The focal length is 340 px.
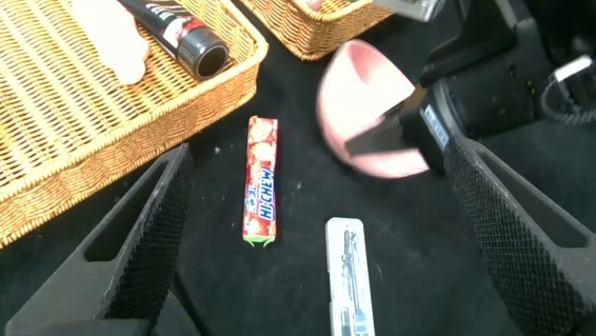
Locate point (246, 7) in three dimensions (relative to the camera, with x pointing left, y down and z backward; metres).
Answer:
(0.067, -0.211, -0.442)

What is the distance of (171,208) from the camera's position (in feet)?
0.323

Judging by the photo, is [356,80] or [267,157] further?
[267,157]

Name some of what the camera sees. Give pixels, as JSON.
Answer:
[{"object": "bowl", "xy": [366, 99]}]

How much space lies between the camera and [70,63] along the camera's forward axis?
336 mm

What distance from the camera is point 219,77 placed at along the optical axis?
0.301m

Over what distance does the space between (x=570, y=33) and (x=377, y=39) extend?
13.16 inches

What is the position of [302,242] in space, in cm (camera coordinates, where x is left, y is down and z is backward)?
(-0.4, 7.0, -32.2)

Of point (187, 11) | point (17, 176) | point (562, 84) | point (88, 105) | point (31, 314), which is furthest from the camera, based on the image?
point (187, 11)

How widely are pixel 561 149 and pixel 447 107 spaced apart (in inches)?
14.92

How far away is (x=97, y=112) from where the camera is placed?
321 millimetres

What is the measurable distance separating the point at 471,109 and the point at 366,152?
8.6 cm

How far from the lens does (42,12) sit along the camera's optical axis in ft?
1.155

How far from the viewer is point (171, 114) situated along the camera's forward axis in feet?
0.951

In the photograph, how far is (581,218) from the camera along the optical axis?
1.389ft

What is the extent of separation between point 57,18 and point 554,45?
0.440 meters

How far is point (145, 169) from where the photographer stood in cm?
31.7

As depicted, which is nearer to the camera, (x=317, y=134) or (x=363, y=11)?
(x=317, y=134)
